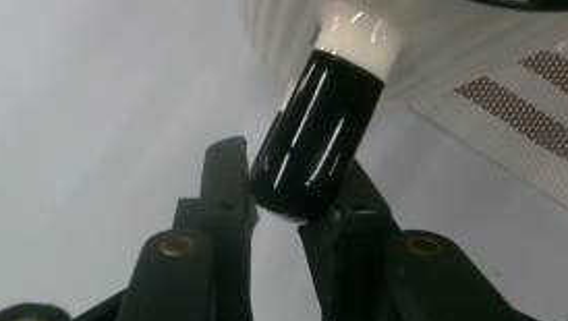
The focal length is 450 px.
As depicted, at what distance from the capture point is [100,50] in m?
0.198

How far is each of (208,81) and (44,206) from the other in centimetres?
9.2

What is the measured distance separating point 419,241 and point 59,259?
16.5cm

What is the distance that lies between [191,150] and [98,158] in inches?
1.68

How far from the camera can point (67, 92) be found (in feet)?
0.645

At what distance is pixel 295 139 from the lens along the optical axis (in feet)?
0.224

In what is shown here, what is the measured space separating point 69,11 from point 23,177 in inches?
3.20

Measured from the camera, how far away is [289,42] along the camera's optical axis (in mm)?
93

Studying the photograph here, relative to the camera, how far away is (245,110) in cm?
19.0

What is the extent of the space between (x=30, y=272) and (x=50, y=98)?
79 millimetres

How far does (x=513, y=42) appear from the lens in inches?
2.60

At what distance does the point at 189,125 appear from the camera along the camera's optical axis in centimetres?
19.1

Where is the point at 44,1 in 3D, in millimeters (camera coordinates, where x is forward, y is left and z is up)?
(204, 116, 78)

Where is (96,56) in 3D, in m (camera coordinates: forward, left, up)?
(0.198, 0.087, 0.048)

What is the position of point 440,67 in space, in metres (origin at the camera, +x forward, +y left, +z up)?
(0.076, -0.025, 0.015)

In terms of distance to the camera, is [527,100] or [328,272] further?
[527,100]

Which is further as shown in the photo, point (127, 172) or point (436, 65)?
point (127, 172)

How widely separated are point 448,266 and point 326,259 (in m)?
0.021

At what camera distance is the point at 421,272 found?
0.068m

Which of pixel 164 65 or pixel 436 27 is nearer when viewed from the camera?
pixel 436 27

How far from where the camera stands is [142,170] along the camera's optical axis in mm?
189
